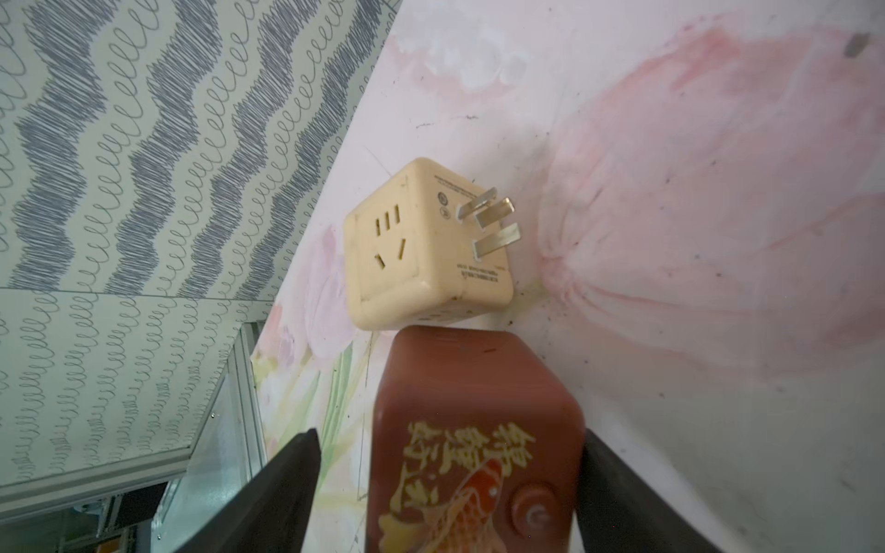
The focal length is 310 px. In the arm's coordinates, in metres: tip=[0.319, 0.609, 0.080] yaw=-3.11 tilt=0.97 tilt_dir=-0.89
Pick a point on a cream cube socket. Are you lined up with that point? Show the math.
Cream cube socket: at (426, 248)
Going straight down, the gripper lands at: (440, 447)
Offset right in the image ≈ -0.005 m
Offset up in the image ≈ 0.060 m
Image right, in the arm's axes = (cos(yaw), sin(yaw)) = (cos(-3.11), sin(-3.11)) = (-1.000, -0.032)
Image up, in the arm's axes = (-sin(yaw), cos(yaw)) = (0.032, -1.000)
Move = offset right × image right + offset up × image up = -0.005 × (-1.000, -0.032) + 0.060 × (0.032, -1.000) = (0.007, -0.060) m
New position = tip + move = (0.319, 0.609) + (0.007, -0.060) = (0.326, 0.549) m
Length of the move = √(0.007² + (-0.060)²) = 0.060 m
Lined up (within 0.02 m)? 0.060 ≥ 0.02, so no
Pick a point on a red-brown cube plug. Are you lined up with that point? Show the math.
Red-brown cube plug: at (479, 431)
Going straight down, the gripper lands at: (440, 447)
Offset right in the image ≈ 0.023 m
Offset up in the image ≈ 0.009 m
Image right, in the arm's axes = (cos(yaw), sin(yaw)) = (cos(-3.11), sin(-3.11)) = (-1.000, -0.032)
Image up, in the arm's axes = (-sin(yaw), cos(yaw)) = (0.032, -1.000)
Move = offset right × image right + offset up × image up = 0.023 × (-1.000, -0.032) + 0.009 × (0.032, -1.000) = (-0.023, -0.010) m
New position = tip + move = (0.319, 0.609) + (-0.023, -0.010) = (0.296, 0.599) m
Length of the move = √((-0.023)² + (-0.010)²) = 0.025 m
Lined up (within 0.02 m)? 0.025 ≥ 0.02, so no
